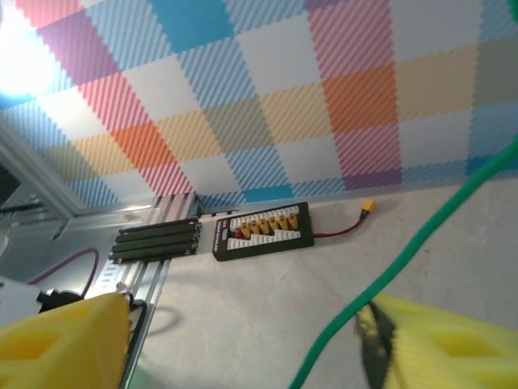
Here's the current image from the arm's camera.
[request] Estimate the distance from the fingertips to the connector board seen at 262,229.
[reply] about 391 millimeters
